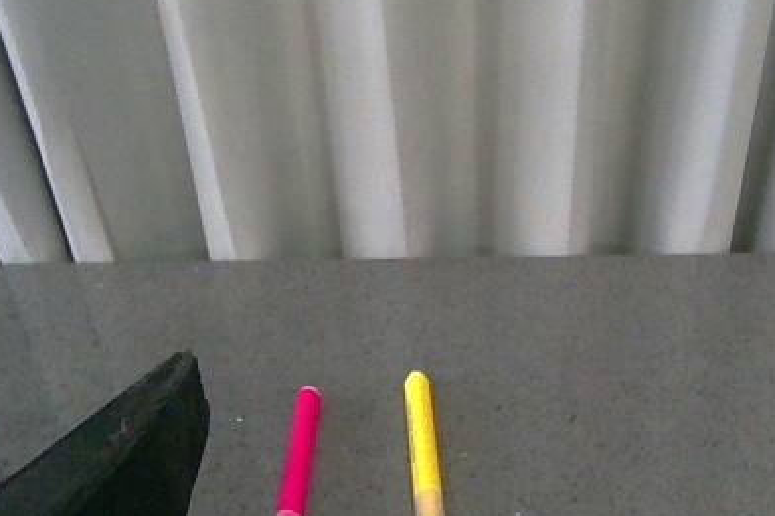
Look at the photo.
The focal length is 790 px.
Would the gripper still be short of the pink pen located at x=289, y=511 after advancing 0.15 meters in the direction it points?
A: Yes B: No
Answer: A
Would the gripper still be short of the yellow marker located at x=426, y=479 after advancing 0.37 meters in the direction it points?
A: No B: Yes
Answer: A
Sideways distance, fingertips to the pink pen located at x=289, y=511?
A: left by 0.10 meters B: right by 0.10 meters
Answer: A
Where's the yellow marker located at x=426, y=479 relative to the claw, left or right?
A: left B: right
Answer: A
